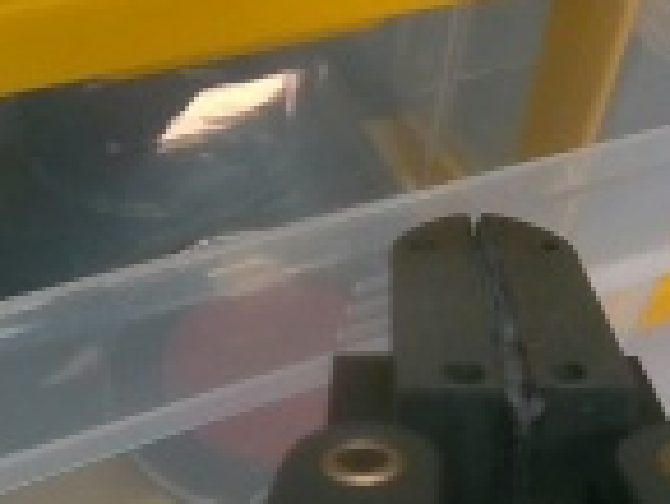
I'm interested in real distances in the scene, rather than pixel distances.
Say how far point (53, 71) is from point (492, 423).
2.5 in
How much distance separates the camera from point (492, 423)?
3.0 in
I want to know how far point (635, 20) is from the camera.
5.9 in
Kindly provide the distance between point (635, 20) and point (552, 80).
1.0 in
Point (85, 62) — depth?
4.3 in
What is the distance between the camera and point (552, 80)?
6.7 in
